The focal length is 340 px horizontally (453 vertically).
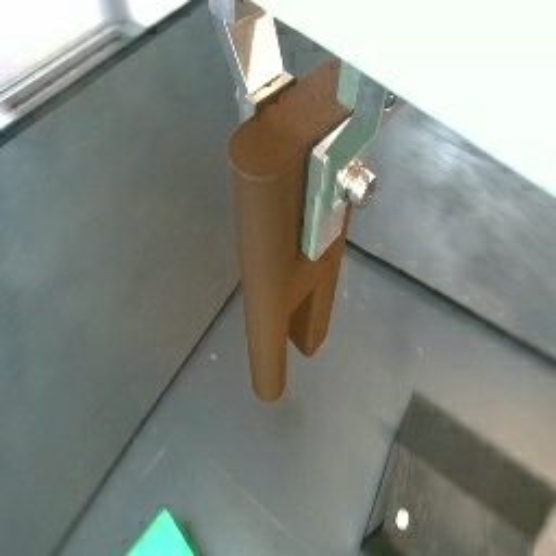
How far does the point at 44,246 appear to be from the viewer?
0.280 meters

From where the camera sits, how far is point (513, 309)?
359mm

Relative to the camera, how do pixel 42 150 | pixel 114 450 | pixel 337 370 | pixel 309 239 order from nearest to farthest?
pixel 309 239
pixel 42 150
pixel 114 450
pixel 337 370

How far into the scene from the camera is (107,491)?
30.1 centimetres

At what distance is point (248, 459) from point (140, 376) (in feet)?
0.388

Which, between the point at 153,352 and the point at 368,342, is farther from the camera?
the point at 368,342

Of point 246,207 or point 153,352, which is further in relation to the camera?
point 153,352

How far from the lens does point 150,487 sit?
303mm

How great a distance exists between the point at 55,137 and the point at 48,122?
10mm

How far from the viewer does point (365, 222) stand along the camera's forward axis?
0.416 meters

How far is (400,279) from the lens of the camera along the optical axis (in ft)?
1.339

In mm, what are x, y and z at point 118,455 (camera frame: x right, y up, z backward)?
(-140, -120, -308)

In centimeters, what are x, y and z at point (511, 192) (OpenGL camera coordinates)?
(25.4, 7.0, -35.7)

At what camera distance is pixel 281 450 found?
1.041 ft

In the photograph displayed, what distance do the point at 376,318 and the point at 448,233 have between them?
0.108 m

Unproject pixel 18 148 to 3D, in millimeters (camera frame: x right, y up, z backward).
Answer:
(-205, 80, -273)

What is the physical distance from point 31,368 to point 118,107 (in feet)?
0.625

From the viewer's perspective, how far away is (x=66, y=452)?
0.928 ft

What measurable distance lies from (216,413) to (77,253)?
169mm

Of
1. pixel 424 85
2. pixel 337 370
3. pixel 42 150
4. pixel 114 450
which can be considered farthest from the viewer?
pixel 337 370

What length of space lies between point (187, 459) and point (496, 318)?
33.9cm

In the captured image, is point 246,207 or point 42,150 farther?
point 42,150

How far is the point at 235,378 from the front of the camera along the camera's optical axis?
351 millimetres
